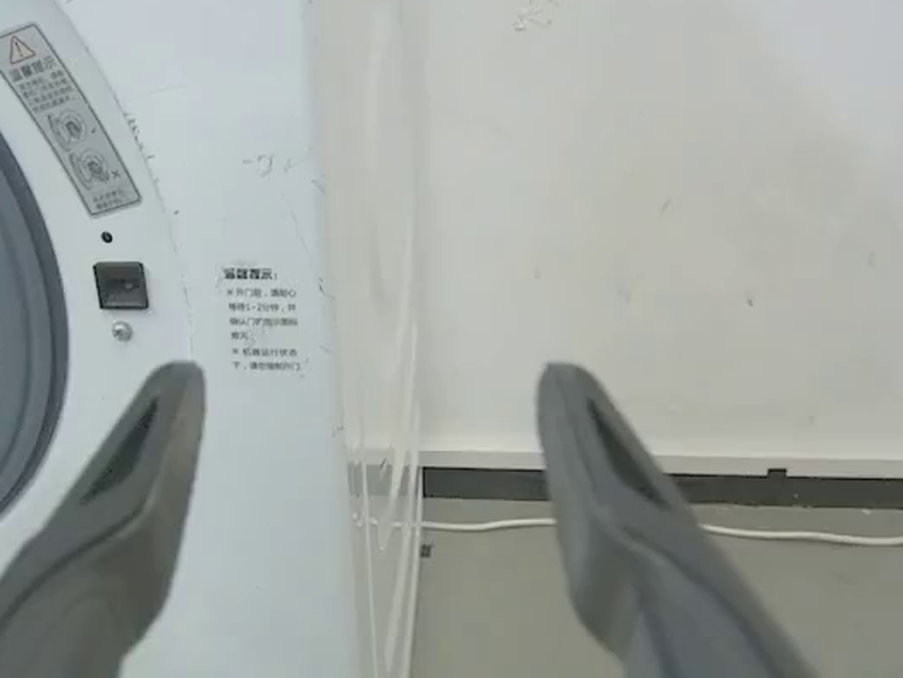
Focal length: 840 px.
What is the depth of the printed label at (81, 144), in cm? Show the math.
Actual span ≈ 8.1 cm
Edges: (9, 33), (122, 208)
Span in the image = √((122 − 9)² + (208 − 33)²) = 208 px
Depth = focal length × actual span ÷ span in the image = 840 × 8.1 ÷ 208 = 32.7 cm
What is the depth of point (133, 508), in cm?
8.5
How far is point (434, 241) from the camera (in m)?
0.88
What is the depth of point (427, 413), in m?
0.97
